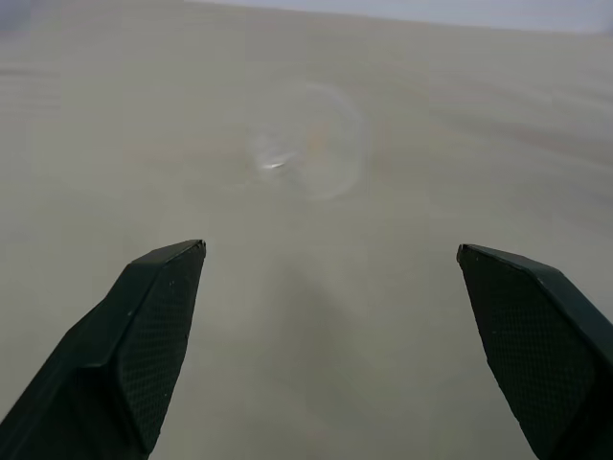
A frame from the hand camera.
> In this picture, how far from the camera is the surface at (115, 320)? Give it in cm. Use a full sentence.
In camera coordinates, the surface at (115, 320) has a depth of 6.1 centimetres.
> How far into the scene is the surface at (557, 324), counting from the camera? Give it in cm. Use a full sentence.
The surface at (557, 324) appears at a camera distance of 6.4 centimetres.
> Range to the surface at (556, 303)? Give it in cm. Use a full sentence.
The depth of the surface at (556, 303) is 6.5 centimetres.
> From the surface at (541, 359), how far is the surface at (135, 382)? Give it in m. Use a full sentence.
In the real scene, the surface at (541, 359) and the surface at (135, 382) are separated by 0.071 metres, point to point.
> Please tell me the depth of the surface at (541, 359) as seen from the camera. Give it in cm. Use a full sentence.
Measured from the camera, the surface at (541, 359) is 6.8 centimetres away.
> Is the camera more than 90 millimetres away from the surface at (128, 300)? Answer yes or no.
no
